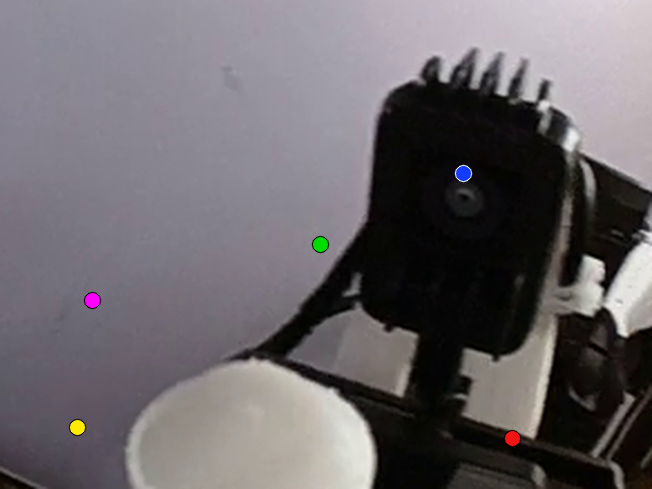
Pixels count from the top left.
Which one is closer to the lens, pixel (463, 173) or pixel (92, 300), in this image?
Pixel (463, 173)
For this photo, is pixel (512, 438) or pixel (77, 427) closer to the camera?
Pixel (512, 438)
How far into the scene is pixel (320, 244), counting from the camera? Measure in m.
About 0.660 m
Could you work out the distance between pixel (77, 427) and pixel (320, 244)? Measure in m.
About 0.284 m
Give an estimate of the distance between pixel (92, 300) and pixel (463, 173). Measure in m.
About 0.565 m
